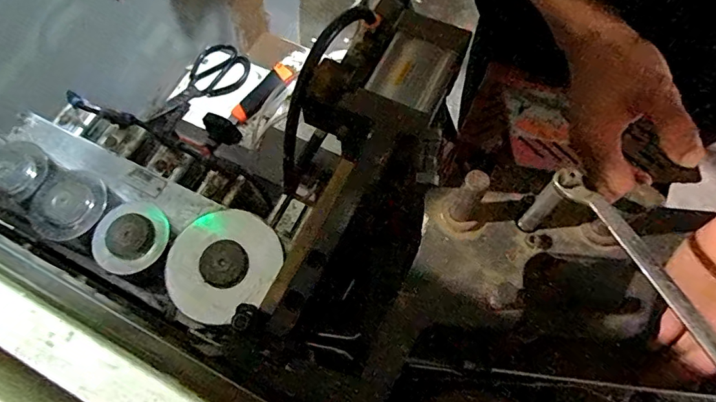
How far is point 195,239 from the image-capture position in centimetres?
37.1

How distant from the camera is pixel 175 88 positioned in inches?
30.11

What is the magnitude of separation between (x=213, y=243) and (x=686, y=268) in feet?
1.113

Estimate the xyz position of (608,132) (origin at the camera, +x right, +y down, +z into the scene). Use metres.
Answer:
(0.212, -0.058, 0.398)

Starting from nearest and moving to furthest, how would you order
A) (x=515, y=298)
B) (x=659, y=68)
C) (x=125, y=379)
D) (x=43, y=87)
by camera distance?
(x=125, y=379)
(x=515, y=298)
(x=659, y=68)
(x=43, y=87)

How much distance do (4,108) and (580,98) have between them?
63.1cm

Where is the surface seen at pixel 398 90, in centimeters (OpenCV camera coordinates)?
(3.8, -10.6, 43.7)

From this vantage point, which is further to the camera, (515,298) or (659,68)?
(659,68)

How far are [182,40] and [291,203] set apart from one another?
0.443 metres

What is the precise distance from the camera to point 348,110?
16.98 inches

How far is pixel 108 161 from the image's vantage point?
490 mm

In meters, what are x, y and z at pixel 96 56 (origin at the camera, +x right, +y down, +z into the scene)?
(-0.368, -0.203, 0.610)

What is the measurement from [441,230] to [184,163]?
0.314 metres

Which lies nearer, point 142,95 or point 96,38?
point 96,38

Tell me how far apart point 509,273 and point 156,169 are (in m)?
0.382

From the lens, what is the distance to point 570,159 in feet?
1.739

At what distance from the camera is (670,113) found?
36.5 cm

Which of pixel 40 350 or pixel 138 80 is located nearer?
pixel 40 350

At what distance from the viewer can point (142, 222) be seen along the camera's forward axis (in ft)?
1.235

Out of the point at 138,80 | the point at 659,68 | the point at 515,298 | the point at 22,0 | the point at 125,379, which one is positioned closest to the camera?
the point at 125,379

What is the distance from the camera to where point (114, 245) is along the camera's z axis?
14.73 inches

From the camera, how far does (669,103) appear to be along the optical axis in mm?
364

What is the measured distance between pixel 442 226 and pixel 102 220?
29.1cm
